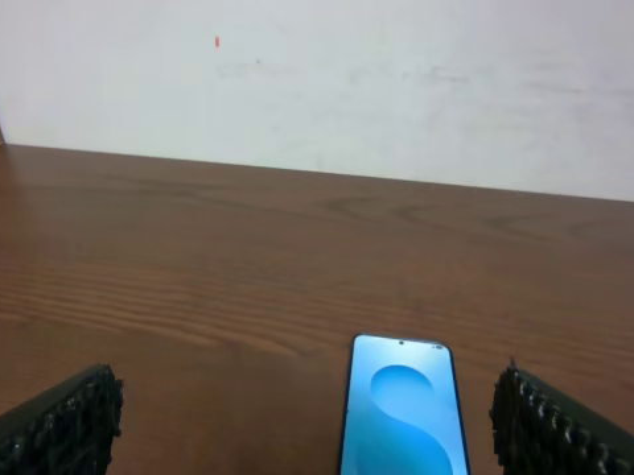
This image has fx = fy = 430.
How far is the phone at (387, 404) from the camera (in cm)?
28.4
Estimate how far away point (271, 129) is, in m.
0.594
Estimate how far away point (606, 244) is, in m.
0.481
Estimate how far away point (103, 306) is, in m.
0.356
